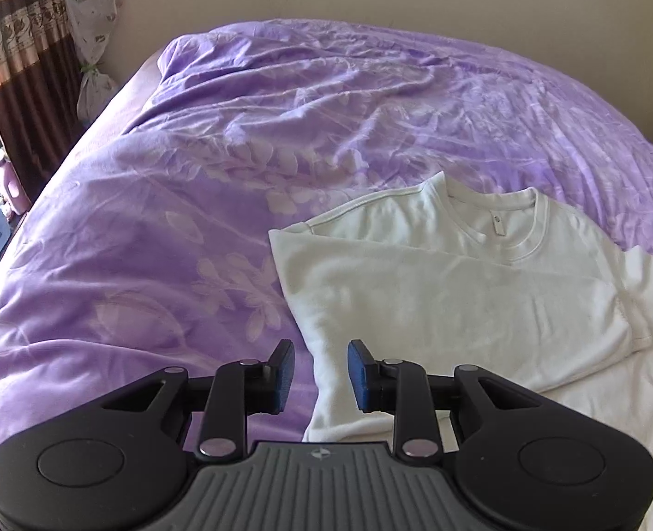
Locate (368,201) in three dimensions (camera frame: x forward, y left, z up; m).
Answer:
(0.373, -0.046, 0.070)

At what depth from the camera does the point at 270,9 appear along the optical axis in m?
1.320

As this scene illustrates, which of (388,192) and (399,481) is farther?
(388,192)

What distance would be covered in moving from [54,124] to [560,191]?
164.8 cm

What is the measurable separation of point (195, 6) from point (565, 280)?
71.34 inches

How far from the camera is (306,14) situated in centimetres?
135.8

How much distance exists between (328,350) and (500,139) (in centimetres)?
49.2

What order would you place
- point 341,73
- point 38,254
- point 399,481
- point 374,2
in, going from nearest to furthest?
1. point 399,481
2. point 38,254
3. point 341,73
4. point 374,2

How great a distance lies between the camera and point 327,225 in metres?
0.355

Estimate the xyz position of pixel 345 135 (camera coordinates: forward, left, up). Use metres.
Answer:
(0.441, -0.026, 0.175)

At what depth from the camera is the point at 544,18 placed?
50.51 inches

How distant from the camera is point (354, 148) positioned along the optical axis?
1.381ft

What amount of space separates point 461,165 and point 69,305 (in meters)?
0.489

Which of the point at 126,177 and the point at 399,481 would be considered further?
the point at 126,177

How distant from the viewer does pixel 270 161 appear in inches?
14.88

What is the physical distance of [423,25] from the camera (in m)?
1.414

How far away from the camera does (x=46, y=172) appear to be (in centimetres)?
102.7

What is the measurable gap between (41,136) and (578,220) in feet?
5.407

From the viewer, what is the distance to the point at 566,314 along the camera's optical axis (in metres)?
0.316

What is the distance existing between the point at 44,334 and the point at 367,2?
5.924 feet

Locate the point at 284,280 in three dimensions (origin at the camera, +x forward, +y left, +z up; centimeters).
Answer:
(30.8, 3.8, -1.3)

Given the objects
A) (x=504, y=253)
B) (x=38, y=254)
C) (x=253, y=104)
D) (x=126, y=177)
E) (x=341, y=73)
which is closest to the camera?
(x=38, y=254)

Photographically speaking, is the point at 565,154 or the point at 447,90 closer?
the point at 565,154
